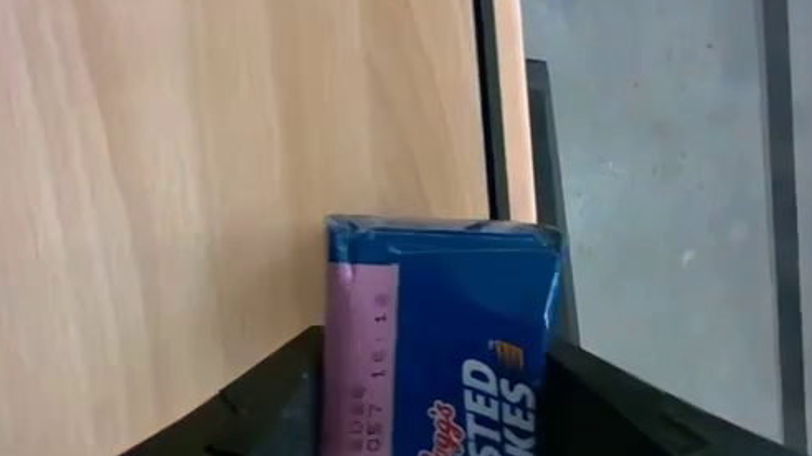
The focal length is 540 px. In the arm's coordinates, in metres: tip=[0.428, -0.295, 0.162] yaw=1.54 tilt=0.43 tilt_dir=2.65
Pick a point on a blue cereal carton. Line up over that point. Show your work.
Blue cereal carton: pixel (444, 285)
Spot straight below the gripper: (439, 357)
Offset right in the image ≈ -0.006 m
Offset up in the image ≈ 0.015 m
Image right, in the arm's axes = (cos(yaw), sin(yaw)) = (cos(1.54), sin(1.54)) = (0.031, 1.000)
Image up, in the arm's axes = (-sin(yaw), cos(yaw)) = (-1.000, 0.031)
Move = offset right · image right + offset up · image up = -0.006 · (0.031, 1.000) + 0.015 · (-1.000, 0.031) = (-0.015, -0.006) m
Target = tip + move = (0.428, -0.295) + (-0.015, -0.006) = (0.413, -0.301) m
Length of the move = √((-0.015)² + (-0.006)²) = 0.016 m
Lined up before moving (within 0.02 m)? 0.016 < 0.02, so yes
